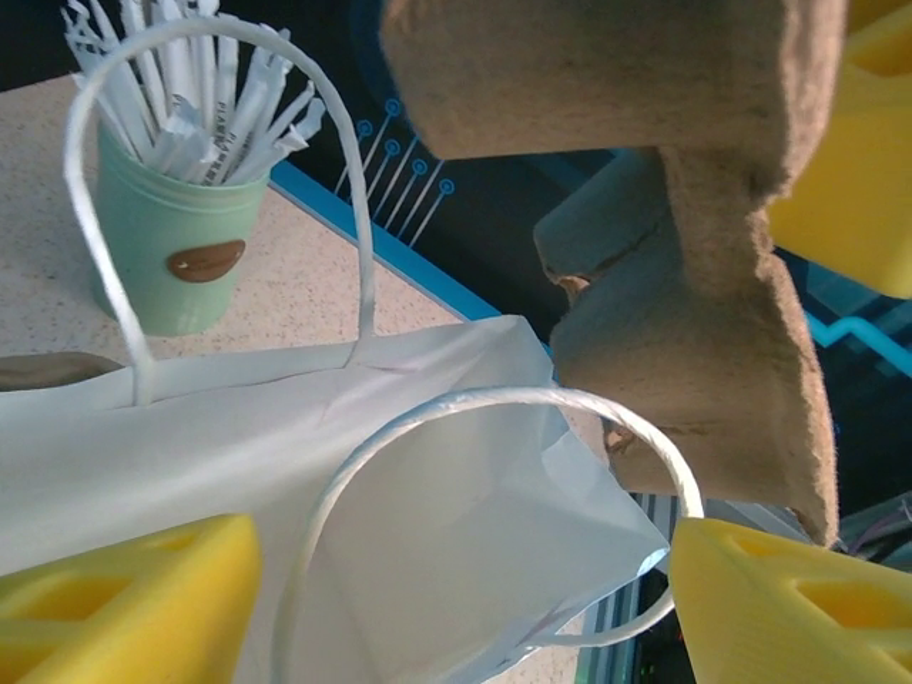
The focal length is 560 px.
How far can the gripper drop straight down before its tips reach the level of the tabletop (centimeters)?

31.9

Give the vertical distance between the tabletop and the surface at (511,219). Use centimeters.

10.7

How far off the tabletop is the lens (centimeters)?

39.9

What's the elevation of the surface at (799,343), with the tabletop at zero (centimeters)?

36.9

